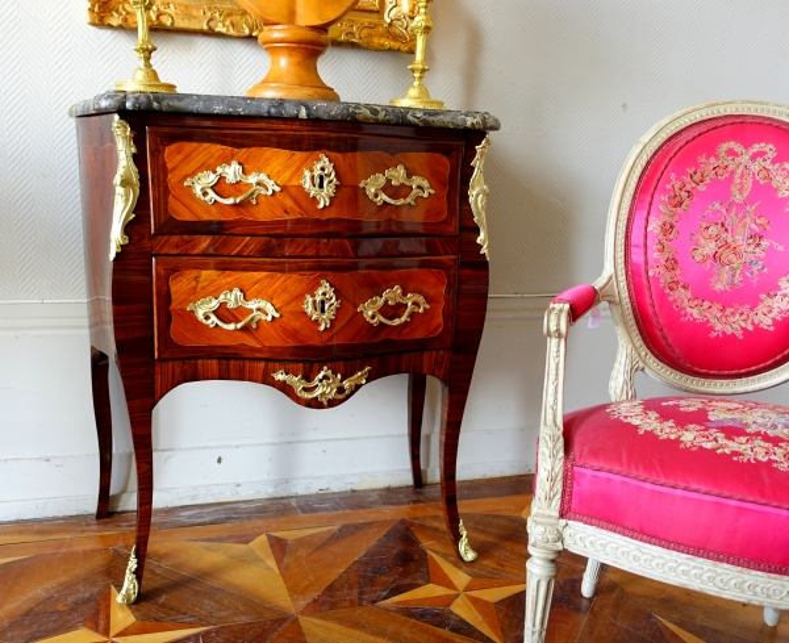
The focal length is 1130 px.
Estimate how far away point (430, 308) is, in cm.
200.9
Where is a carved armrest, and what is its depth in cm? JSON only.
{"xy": [552, 417], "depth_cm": 171.9}
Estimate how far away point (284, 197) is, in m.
1.869
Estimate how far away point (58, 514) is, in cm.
233.4
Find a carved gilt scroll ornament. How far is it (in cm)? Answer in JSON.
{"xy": [122, 186], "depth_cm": 180.1}
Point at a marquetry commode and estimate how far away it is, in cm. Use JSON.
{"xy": [280, 258], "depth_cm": 189.0}
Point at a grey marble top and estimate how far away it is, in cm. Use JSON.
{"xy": [286, 108], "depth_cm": 181.8}
